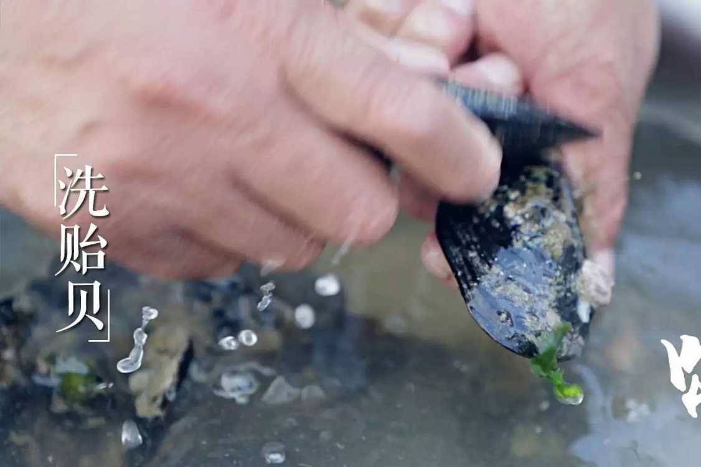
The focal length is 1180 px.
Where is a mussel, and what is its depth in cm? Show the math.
Location: (521, 232)
Opposite edges: (508, 98), (531, 355)
Span in pixels = sqrt((531 - 508)^2 + (355 - 98)^2) = 258 px
Real span ≈ 8.0 cm
Distance = focal length * real span / span in pixels = 1180 * 8.0 / 258 = 36.6 cm
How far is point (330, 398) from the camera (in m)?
0.443
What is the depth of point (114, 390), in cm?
43.2
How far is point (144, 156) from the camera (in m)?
0.341
